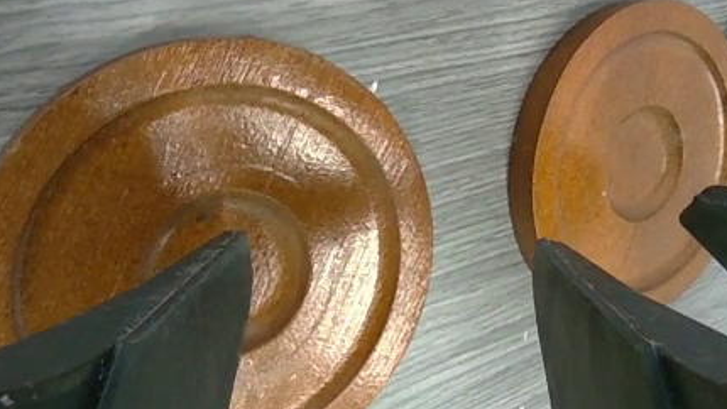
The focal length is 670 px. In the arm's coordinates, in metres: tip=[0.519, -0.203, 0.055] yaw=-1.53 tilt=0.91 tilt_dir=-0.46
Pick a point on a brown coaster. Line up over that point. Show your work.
Brown coaster: at (190, 142)
Where the gripper would land: (346, 230)
Offset right in the picture ≈ -0.038 m
Offset up in the picture ≈ 0.024 m
Picture right, in the arm's axes = (cos(yaw), sin(yaw)) = (cos(-1.53), sin(-1.53)) = (0.041, -0.999)
Picture up, in the arm's axes = (-sin(yaw), cos(yaw)) = (0.999, 0.041)
Move = offset right × picture right + offset up × picture up = -0.038 × (0.041, -0.999) + 0.024 × (0.999, 0.041) = (0.022, 0.039) m
Goal = tip + move = (0.519, -0.203) + (0.022, 0.039) = (0.541, -0.164) m
Distance to move = √(0.022² + 0.039²) = 0.045 m
Lined up to begin with (within 0.02 m)? 0.045 ≥ 0.02, so no
